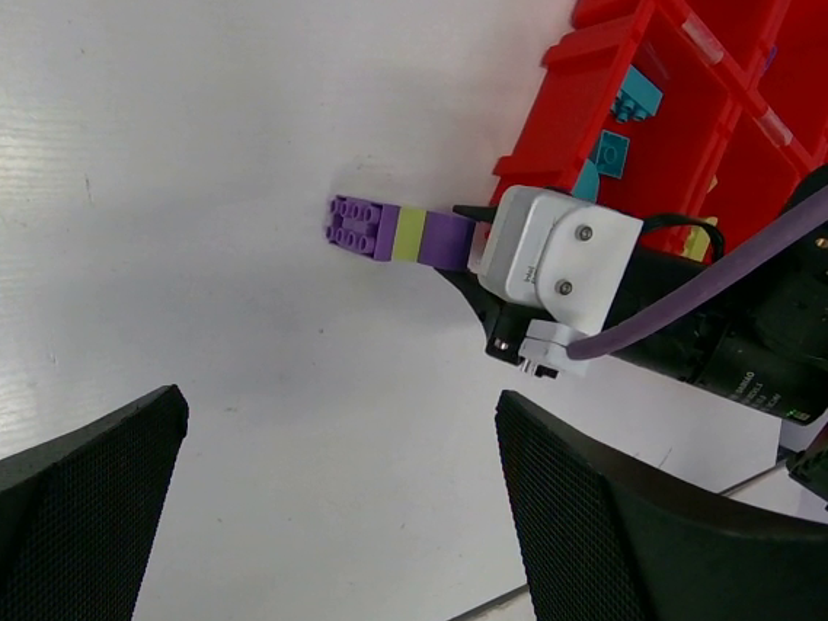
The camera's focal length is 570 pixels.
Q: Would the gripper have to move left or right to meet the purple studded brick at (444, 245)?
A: Right.
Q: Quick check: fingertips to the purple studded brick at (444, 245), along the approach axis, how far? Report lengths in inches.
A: 6.1 in.
